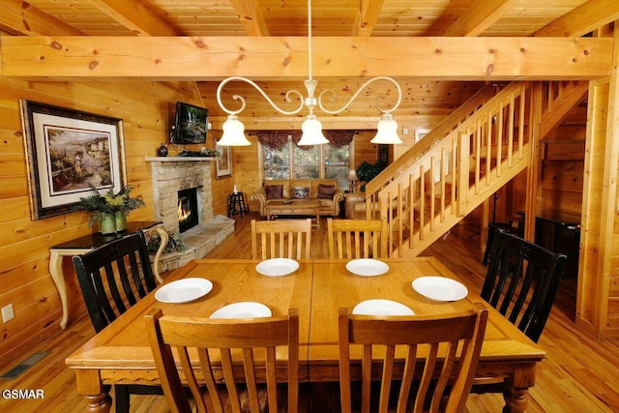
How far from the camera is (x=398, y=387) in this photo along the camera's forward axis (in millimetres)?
1473

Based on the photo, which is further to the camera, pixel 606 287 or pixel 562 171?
pixel 562 171

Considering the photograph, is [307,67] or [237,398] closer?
[237,398]

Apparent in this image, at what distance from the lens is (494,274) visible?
1.85 metres

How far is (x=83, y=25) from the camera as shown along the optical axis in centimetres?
286

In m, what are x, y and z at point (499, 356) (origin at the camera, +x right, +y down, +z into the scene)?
(0.64, 0.50, 1.16)

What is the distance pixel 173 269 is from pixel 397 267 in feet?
10.3

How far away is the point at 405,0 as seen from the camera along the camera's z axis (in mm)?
2516

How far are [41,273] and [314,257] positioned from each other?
9.94 ft

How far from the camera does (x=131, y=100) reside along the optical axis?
3.90 meters

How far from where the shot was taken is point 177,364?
1179 millimetres

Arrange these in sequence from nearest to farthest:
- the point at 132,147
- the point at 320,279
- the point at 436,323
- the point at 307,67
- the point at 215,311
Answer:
the point at 436,323
the point at 215,311
the point at 320,279
the point at 307,67
the point at 132,147

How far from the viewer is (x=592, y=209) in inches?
104

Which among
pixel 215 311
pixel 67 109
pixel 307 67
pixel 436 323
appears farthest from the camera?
pixel 67 109

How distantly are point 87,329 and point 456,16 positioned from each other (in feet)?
13.0

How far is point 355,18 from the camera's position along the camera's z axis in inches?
108

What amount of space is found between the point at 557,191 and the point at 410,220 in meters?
2.01

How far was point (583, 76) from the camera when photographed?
2.45 metres

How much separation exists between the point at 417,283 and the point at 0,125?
2.83 m

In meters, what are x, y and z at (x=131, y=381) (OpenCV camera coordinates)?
(-0.62, 0.61, 1.20)

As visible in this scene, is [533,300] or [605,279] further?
[605,279]

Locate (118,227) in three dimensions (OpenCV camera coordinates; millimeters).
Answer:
(-1728, 193, 3143)

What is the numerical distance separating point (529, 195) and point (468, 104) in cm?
178
